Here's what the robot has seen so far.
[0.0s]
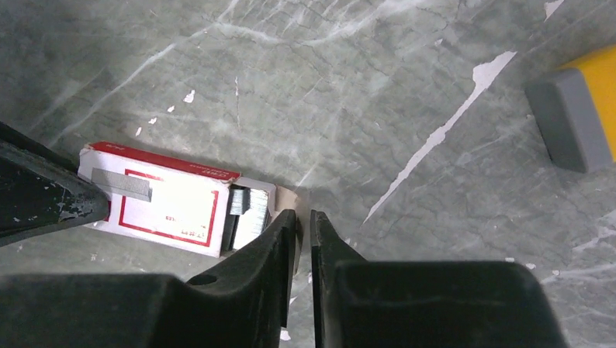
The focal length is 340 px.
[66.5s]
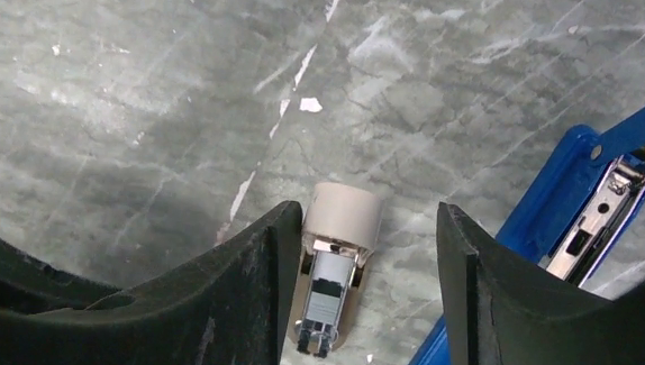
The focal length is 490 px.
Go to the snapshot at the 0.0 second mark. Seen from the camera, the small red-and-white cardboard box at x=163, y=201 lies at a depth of 150 mm.
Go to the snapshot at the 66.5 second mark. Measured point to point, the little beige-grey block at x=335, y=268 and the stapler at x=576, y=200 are 95 mm apart.
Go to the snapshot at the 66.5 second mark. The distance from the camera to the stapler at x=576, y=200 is 164 mm.
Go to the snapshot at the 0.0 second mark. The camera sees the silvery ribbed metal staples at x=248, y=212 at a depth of 156 mm.
